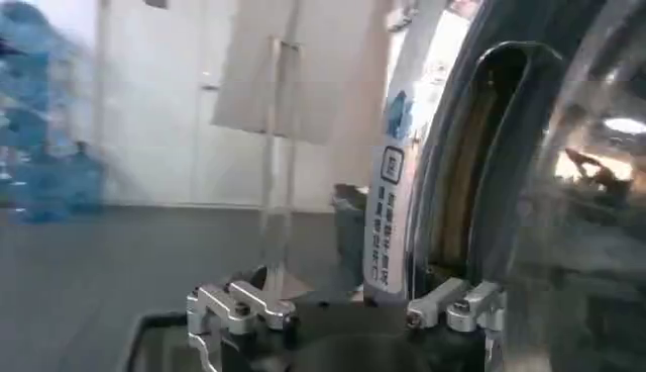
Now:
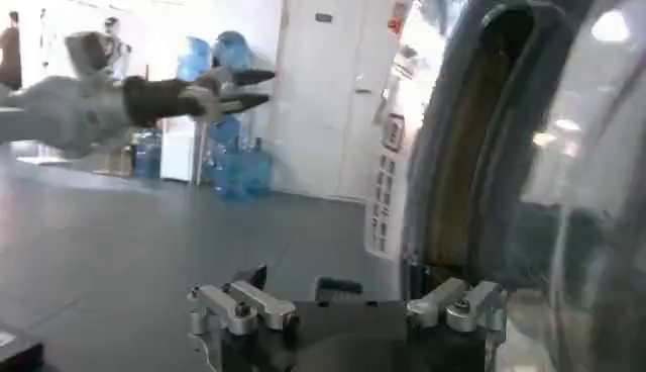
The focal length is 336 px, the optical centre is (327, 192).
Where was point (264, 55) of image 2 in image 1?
[79, 38]
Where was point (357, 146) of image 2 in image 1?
[209, 147]
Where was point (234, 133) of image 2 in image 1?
[40, 138]
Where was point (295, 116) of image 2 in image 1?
[129, 115]
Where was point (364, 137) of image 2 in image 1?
[216, 138]
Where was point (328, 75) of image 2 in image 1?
[167, 68]
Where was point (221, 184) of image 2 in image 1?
[25, 203]
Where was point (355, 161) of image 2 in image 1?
[208, 164]
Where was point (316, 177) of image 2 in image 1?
[163, 184]
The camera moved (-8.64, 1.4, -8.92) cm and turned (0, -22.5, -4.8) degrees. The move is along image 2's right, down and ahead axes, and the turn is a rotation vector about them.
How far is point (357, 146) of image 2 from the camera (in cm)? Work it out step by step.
Match in image 1: (209, 147)
Lens distortion: small
Without the rotation = (209, 147) rotated by (0, 22.5, 4.8) degrees = (349, 146)
Shift in x = 349 − 357 = -8 px, too small to triangulate
Depth ≈ 304.1 cm
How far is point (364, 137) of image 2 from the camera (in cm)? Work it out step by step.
Match in image 1: (216, 138)
Lens distortion: small
Without the rotation = (216, 138) rotated by (0, 22.5, 4.8) degrees = (356, 137)
Shift in x = 356 − 364 = -8 px, too small to triangulate
Depth ≈ 302.8 cm
